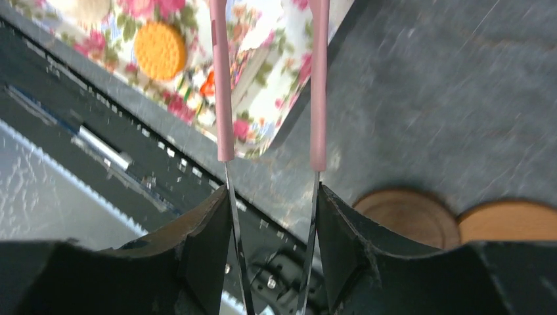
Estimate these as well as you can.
To protect a centred gripper from the yellow biscuit, on which side should a bumper pad go, left or right?
Left.
Should a centred tool travel away from or towards the left side of the frame to grab the yellow biscuit?
Towards.
